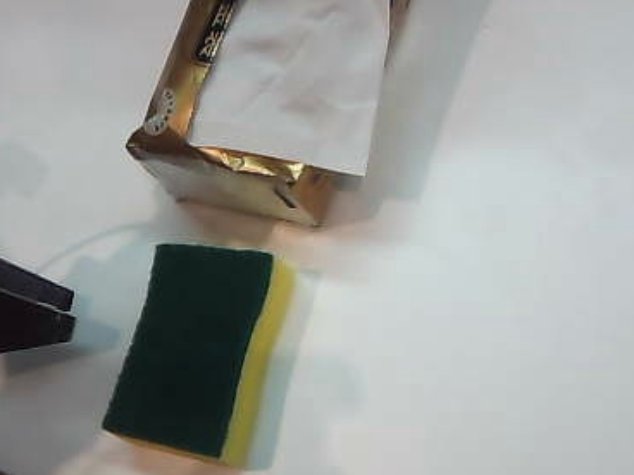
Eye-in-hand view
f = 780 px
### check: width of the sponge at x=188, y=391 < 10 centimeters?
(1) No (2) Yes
(2) Yes

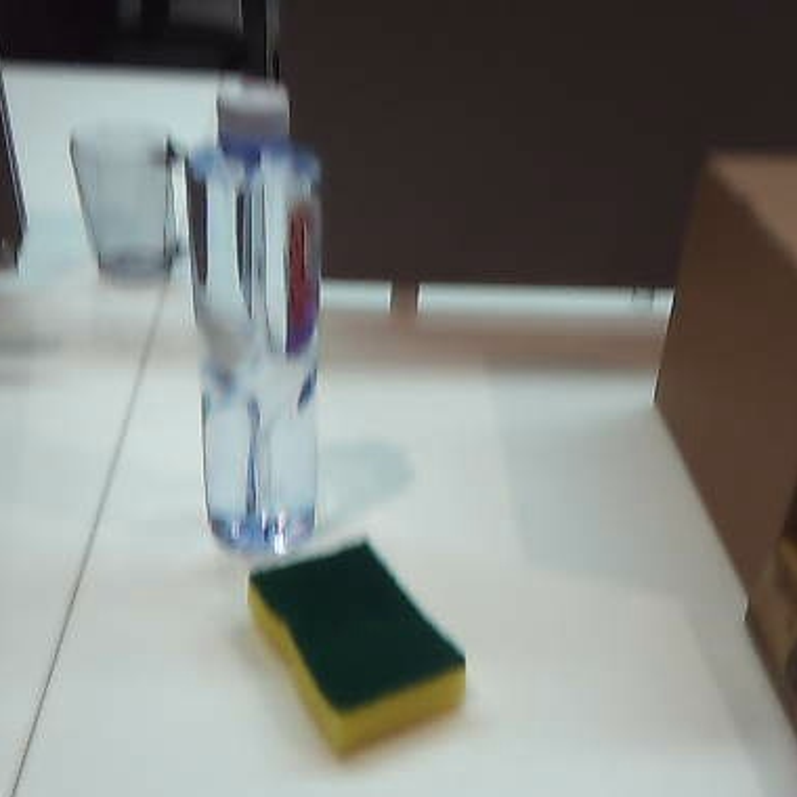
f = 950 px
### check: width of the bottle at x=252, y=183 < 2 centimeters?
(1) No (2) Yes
(1) No

